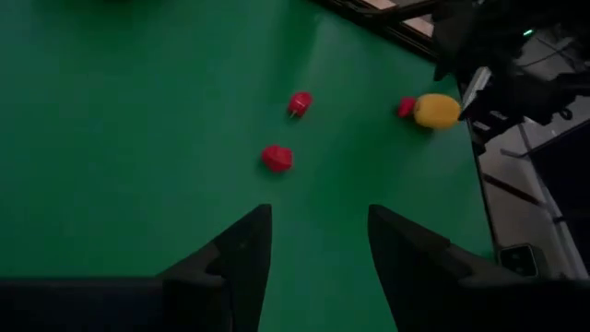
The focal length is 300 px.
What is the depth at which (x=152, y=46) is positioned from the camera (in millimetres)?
377

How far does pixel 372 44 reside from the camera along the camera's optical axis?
0.59 m

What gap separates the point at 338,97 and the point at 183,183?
0.27 m

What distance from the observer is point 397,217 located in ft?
0.31

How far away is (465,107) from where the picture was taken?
1.947 ft

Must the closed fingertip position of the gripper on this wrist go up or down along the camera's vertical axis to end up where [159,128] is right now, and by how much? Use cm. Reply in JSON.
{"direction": "up", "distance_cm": 6.3}

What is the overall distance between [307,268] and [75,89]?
0.31 meters

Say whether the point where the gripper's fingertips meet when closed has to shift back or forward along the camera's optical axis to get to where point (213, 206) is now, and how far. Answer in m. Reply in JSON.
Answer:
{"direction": "forward", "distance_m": 0.197}

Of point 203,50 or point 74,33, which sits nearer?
point 74,33

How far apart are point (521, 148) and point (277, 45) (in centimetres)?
274.9

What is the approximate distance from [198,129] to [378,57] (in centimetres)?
39.0

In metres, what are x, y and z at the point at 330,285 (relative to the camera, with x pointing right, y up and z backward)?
(0.035, -0.122, -0.313)

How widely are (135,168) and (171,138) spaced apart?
0.164ft

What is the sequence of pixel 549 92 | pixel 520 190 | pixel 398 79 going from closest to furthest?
pixel 398 79, pixel 549 92, pixel 520 190

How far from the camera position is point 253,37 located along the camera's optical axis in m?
0.46

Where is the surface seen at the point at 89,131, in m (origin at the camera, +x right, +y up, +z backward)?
(-0.207, 0.037, -0.295)

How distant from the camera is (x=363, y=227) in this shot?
364mm

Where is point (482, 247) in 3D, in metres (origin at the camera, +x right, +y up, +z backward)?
(0.266, -0.113, -0.424)

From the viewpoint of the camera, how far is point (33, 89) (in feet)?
0.96

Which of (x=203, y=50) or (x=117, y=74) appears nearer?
(x=117, y=74)

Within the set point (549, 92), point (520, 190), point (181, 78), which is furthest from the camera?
point (520, 190)

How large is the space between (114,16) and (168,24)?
63 millimetres

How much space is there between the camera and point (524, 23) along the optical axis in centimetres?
31.8

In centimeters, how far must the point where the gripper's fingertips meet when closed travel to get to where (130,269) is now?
21.9

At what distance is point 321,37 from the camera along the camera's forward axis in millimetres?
530

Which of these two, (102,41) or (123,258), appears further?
(102,41)

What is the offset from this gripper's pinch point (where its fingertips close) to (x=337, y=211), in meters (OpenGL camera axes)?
(0.039, -0.033, -0.252)
